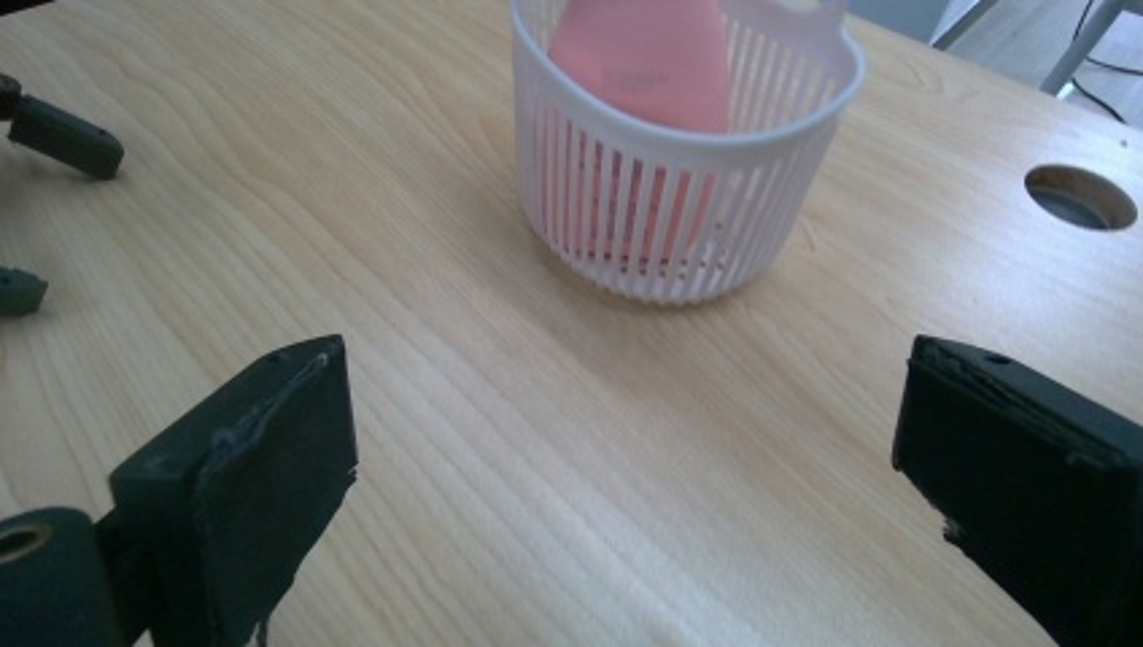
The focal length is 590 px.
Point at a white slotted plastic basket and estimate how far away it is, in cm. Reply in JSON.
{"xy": [707, 190], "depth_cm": 18.0}
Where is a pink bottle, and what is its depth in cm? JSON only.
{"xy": [637, 47], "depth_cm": 18.2}
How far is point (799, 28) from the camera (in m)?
0.204
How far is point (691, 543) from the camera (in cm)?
18.8
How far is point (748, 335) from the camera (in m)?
0.237
